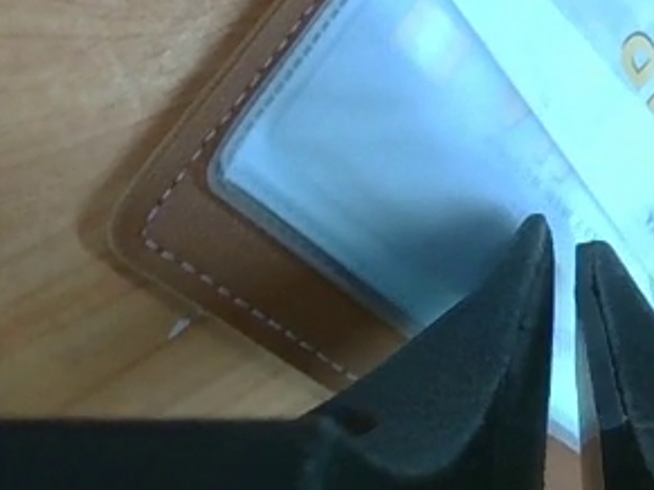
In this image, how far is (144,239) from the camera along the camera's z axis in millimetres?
134

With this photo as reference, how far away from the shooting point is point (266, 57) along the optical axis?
13.4cm

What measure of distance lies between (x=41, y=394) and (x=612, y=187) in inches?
3.40

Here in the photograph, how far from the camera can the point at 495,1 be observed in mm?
138

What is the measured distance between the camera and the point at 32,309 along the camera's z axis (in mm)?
130

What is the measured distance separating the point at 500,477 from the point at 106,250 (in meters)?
0.068

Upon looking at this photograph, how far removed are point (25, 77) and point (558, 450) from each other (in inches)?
4.03

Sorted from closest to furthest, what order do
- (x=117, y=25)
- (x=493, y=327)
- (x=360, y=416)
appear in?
(x=360, y=416) < (x=493, y=327) < (x=117, y=25)

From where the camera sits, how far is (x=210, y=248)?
0.447ft

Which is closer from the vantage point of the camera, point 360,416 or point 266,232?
point 360,416

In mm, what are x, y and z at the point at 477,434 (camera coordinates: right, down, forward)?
(12, 15, 77)

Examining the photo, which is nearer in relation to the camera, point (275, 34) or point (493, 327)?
point (493, 327)

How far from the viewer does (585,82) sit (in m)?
0.147

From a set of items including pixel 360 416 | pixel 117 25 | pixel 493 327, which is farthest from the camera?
pixel 117 25

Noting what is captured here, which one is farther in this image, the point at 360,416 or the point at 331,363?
the point at 331,363

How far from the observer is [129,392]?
137 millimetres

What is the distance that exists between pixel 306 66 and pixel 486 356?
0.051 meters

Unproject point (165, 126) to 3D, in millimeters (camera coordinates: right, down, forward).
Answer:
(-20, -16, 133)

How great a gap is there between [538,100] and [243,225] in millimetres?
47

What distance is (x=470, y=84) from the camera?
0.457 feet

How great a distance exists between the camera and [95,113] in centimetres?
12.9

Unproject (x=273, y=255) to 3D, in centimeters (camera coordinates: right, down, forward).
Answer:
(-0.7, 0.1, 13.8)

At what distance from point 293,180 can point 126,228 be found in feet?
0.070
